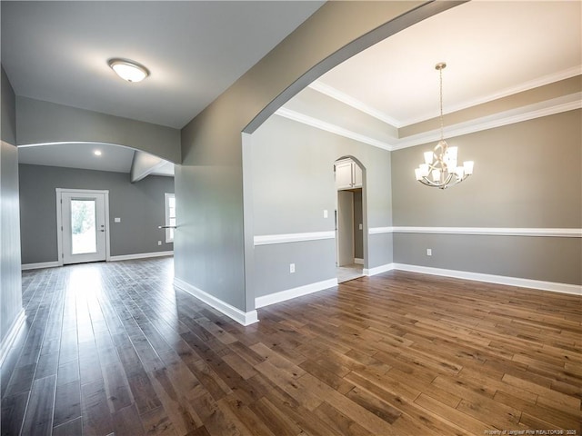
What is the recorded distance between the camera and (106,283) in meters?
4.68

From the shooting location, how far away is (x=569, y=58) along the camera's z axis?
9.16ft

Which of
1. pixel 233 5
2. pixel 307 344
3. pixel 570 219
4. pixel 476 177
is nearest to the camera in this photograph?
pixel 233 5

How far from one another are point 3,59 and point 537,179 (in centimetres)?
642

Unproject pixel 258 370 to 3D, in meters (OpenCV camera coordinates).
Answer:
(-0.25, 1.16, 1.87)

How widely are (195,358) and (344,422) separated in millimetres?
1292

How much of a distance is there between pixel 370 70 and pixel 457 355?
121 inches

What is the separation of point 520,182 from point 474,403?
12.3ft

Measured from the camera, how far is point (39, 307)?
3.38 meters

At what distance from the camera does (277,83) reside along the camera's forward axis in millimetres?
2158

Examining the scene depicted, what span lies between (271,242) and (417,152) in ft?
11.9

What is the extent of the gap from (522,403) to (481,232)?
11.0ft

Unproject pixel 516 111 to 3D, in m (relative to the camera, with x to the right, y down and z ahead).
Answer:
(3.32, -1.57, 3.61)

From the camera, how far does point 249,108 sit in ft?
8.20

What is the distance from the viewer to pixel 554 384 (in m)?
1.64

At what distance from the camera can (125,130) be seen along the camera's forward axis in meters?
3.43

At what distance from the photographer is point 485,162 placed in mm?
4109

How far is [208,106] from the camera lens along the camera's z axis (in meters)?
3.21

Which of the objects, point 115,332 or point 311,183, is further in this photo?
point 311,183

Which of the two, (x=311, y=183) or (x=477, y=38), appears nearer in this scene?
(x=477, y=38)

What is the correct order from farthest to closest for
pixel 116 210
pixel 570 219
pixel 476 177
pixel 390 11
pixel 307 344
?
pixel 116 210
pixel 476 177
pixel 570 219
pixel 307 344
pixel 390 11

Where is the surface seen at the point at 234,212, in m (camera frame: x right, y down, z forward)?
(-0.65, -0.07, 2.80)

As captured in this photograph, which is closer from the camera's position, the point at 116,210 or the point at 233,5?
the point at 233,5
